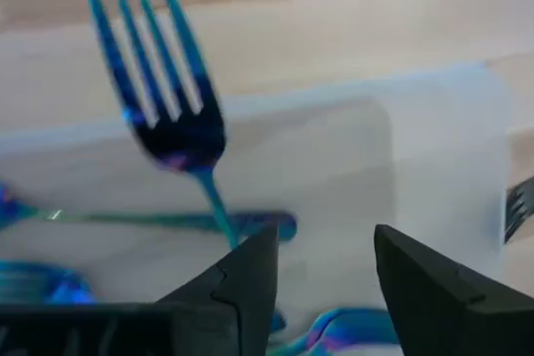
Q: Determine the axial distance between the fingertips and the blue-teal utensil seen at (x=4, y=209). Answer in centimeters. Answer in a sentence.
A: Only counting the approach direction, the blue-teal utensil seen at (x=4, y=209) is forward of the fingertip plane by 3.1 cm.
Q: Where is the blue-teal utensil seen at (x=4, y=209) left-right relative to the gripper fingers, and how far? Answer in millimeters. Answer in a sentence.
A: I need to move sideways to line up with the blue-teal utensil seen at (x=4, y=209), and the move is 141 mm to the left.
